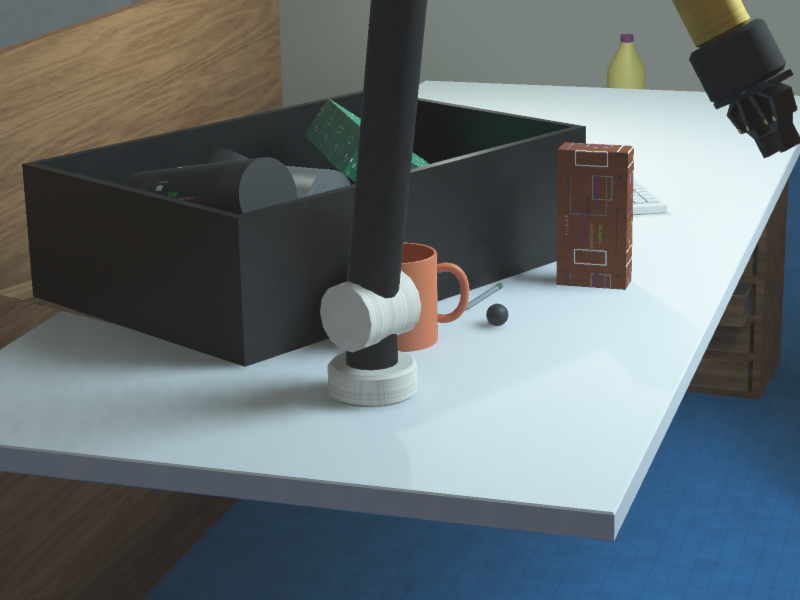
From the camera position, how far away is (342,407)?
1898 mm

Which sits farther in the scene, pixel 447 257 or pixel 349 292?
pixel 447 257

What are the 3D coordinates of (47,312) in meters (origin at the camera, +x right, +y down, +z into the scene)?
(-0.548, 0.019, 2.843)

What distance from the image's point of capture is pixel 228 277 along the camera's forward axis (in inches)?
78.90

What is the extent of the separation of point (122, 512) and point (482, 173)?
1197mm

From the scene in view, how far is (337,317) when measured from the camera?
1890 mm

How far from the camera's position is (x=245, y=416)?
1.879 m

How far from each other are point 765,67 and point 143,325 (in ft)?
2.954

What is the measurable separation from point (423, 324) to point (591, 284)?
30.8cm

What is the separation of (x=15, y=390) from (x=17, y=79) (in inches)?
33.94

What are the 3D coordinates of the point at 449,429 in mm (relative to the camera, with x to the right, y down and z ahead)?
(50, 130, 1833)

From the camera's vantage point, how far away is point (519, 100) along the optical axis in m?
3.405

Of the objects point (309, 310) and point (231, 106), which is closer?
point (309, 310)

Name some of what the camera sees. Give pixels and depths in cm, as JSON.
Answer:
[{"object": "pencil", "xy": [484, 296], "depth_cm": 223.7}]

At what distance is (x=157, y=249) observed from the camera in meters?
2.083

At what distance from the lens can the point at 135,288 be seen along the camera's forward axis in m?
2.130

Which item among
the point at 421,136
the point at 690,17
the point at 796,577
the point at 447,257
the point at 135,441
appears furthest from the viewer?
the point at 796,577

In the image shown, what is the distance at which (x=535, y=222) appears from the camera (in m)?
2.342
